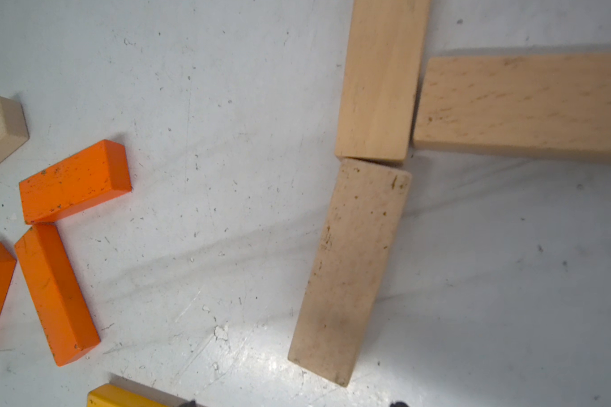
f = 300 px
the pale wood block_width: 3 centimeters
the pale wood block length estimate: 9 centimeters
